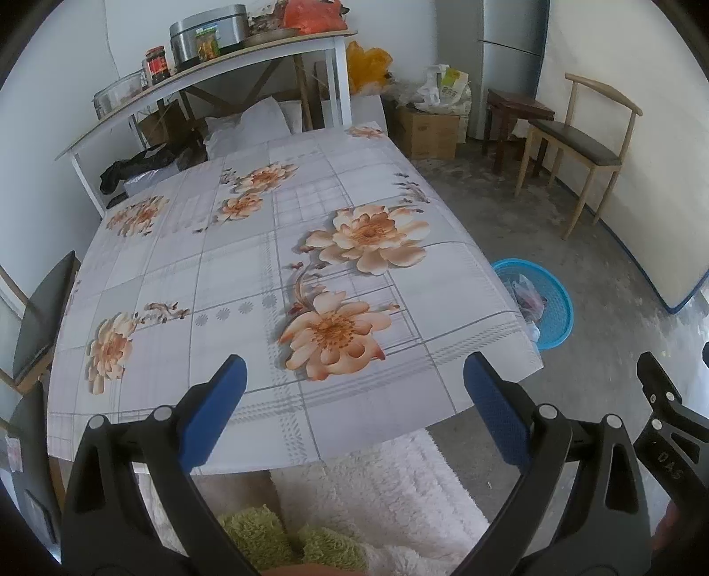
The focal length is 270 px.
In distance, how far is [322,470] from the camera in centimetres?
16.9

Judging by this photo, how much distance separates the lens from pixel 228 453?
15.4cm

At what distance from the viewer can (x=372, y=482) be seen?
0.532 feet

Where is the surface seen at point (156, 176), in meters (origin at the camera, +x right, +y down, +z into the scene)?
(-0.833, -0.439, 0.847)

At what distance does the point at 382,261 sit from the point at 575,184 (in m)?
1.570

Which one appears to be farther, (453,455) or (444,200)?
(444,200)

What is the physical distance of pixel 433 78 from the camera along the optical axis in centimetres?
156.1

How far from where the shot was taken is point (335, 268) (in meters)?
0.264

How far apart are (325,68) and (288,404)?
210.2 centimetres

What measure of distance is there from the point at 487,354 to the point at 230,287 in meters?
0.247

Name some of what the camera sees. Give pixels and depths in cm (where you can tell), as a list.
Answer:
- pot [230,28]
- floral tablecloth [248,265]: 27.8 cm
- basket [555,310]: 53.6 cm

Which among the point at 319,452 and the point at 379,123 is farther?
the point at 379,123

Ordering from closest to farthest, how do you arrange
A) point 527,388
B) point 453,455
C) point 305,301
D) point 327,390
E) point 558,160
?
point 327,390 < point 305,301 < point 453,455 < point 527,388 < point 558,160

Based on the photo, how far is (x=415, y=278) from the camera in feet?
0.808

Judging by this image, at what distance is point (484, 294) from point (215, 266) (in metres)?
0.285

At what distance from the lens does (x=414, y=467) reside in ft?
0.582

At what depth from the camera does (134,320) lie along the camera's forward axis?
23.9 cm

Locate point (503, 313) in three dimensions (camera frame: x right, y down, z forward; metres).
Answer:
(0.131, 0.028, 0.217)
